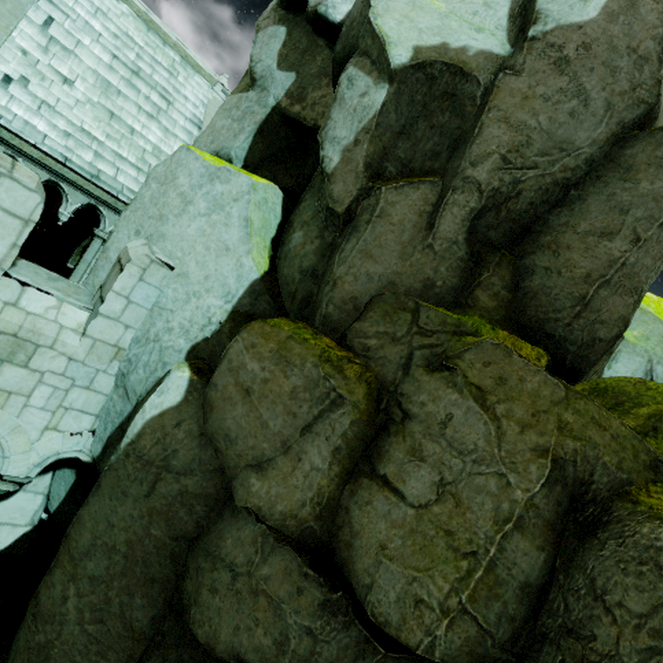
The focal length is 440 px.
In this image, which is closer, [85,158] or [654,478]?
[654,478]

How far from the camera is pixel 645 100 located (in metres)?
5.64

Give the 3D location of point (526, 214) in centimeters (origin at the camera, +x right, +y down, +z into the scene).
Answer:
(254, -153, 580)

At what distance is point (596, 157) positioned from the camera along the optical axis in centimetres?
570

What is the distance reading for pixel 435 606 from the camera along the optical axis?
11.0ft

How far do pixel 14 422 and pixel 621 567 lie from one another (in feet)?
21.0

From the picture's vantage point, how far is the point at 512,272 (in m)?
5.73

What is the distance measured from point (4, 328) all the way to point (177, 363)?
1981mm

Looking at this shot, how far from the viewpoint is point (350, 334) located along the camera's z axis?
18.1 feet

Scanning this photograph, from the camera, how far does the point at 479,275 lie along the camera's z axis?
566 centimetres

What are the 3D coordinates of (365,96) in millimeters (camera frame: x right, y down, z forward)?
(474, -3276, 6023)

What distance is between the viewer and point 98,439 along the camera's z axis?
236 inches

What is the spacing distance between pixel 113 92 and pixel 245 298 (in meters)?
10.3

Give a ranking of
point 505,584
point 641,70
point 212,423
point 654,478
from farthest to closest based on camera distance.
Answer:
point 641,70, point 212,423, point 654,478, point 505,584

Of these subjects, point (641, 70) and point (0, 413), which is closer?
point (0, 413)

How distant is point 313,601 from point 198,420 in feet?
7.58

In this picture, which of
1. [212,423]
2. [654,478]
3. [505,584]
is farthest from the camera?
[212,423]

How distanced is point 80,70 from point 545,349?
43.8 ft

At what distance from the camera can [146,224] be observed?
617cm

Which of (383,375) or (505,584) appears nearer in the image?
(505,584)

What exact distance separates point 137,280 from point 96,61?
33.9 feet

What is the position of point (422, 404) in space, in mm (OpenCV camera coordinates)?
(944, 755, 4678)

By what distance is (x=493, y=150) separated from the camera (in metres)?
5.51
